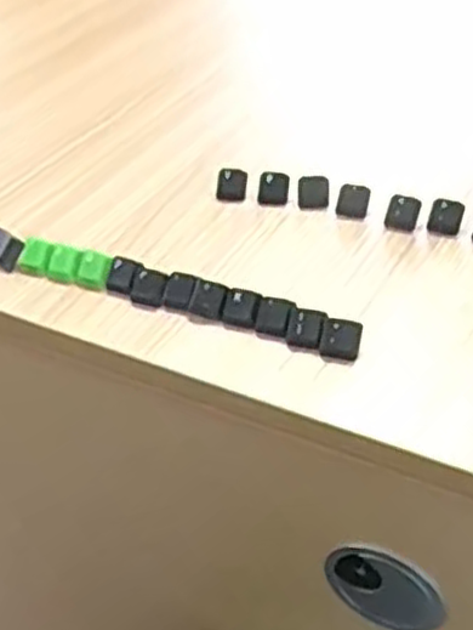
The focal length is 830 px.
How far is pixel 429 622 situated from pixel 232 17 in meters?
0.53

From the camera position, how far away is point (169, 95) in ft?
2.06

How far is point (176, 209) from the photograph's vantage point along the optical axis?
498 mm

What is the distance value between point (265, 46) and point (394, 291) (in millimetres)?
341

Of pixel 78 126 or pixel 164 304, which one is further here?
pixel 78 126

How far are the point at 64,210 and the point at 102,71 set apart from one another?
20.0cm

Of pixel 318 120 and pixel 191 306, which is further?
pixel 318 120

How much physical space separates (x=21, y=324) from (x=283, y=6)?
1.639 feet

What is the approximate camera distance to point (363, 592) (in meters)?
0.43

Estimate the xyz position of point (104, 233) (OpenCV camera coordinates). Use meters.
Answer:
(-0.077, -0.047, 0.496)

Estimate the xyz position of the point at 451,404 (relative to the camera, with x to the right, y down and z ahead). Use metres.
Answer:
(0.092, 0.038, 0.349)

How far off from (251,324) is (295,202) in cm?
11.5

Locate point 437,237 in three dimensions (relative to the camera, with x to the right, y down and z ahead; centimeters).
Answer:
(10.9, -4.2, 45.0)

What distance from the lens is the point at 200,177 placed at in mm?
524

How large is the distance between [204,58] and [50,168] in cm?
17.7

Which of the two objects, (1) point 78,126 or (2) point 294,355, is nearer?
(2) point 294,355

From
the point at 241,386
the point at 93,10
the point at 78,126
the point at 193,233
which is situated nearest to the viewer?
the point at 241,386

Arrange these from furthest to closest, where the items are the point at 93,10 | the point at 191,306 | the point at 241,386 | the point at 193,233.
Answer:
the point at 93,10
the point at 193,233
the point at 191,306
the point at 241,386

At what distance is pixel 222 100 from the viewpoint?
606mm

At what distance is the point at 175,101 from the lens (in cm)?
62.0

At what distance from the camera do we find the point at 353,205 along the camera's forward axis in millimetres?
473

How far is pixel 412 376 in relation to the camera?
363mm

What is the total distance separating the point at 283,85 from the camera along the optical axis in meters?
0.64
